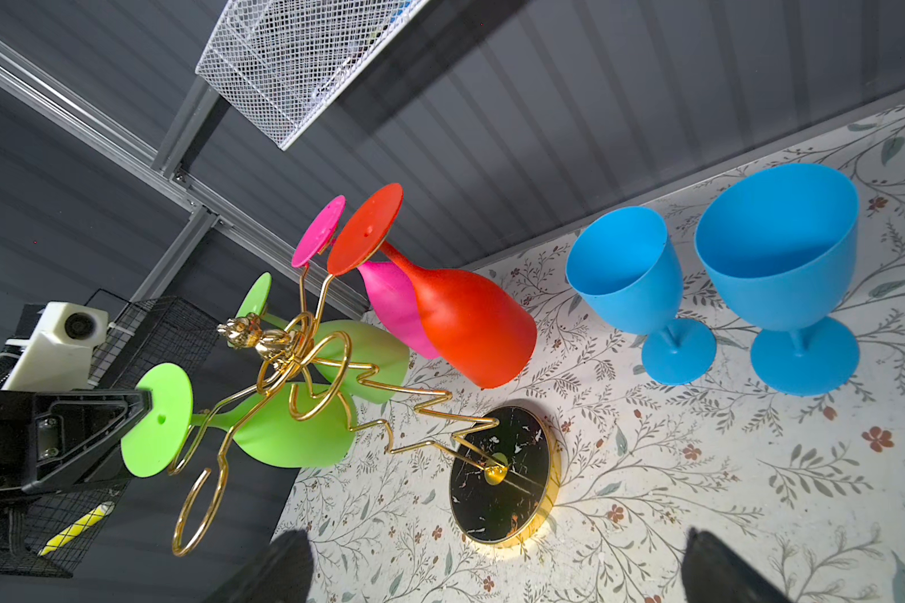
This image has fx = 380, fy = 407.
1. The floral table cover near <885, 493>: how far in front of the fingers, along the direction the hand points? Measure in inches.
Roughly 5.0 inches.
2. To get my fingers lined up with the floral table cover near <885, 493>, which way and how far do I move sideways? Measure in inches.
Right by 10.7 inches.
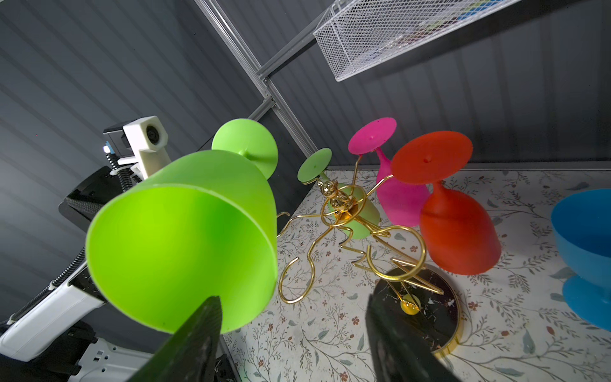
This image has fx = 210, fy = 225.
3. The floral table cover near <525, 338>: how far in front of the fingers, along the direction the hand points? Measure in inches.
Roughly 4.6 inches.
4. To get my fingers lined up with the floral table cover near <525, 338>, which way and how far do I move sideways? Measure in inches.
Right by 13.2 inches.
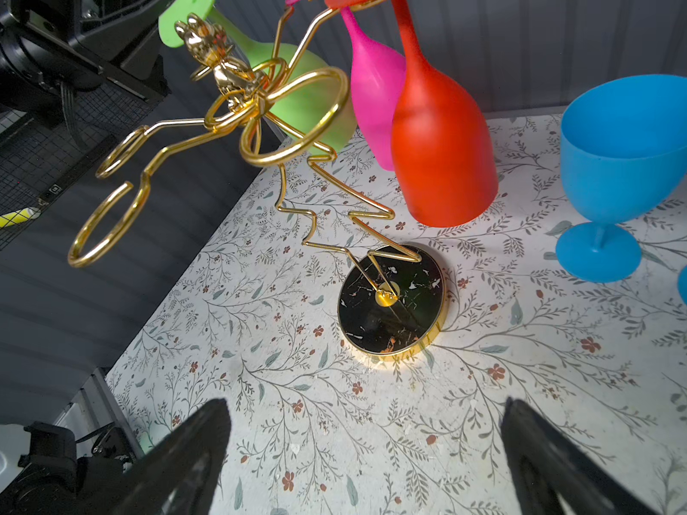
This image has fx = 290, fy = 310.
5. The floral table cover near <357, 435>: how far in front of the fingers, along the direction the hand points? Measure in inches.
Roughly 5.7 inches.
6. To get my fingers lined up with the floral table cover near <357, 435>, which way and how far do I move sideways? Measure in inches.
Left by 0.3 inches.
